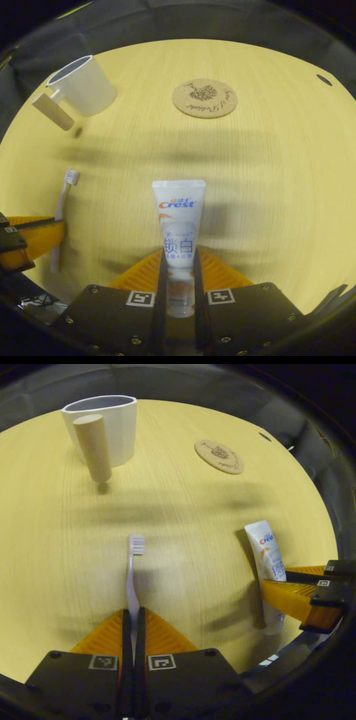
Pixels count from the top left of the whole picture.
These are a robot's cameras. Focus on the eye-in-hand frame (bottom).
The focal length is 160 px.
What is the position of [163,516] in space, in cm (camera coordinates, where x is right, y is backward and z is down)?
(-1.5, -17.3, -3.2)

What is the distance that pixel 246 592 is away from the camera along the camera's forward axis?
7.15 inches

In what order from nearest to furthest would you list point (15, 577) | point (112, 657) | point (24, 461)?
point (112, 657) < point (15, 577) < point (24, 461)

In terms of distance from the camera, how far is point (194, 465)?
0.711 ft

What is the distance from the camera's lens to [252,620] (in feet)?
0.58

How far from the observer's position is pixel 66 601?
116 millimetres

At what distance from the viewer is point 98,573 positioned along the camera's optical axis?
135 millimetres

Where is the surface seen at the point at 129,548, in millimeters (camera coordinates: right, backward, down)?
(-47, -149, 7)

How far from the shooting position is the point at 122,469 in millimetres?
180

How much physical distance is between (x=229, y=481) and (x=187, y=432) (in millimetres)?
155

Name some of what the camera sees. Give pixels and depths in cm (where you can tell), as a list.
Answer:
- cup (104, 428)
- table (20, 552): 10.9 cm
- toothbrush (132, 594): 13.5 cm

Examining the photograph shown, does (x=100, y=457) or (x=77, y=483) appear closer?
(x=100, y=457)

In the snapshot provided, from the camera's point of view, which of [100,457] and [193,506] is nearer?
[100,457]

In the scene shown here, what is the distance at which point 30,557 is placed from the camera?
0.11m

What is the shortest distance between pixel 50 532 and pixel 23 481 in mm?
121

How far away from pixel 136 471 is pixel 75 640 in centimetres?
24.1

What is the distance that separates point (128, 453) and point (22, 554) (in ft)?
0.64

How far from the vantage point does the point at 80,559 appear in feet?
0.44
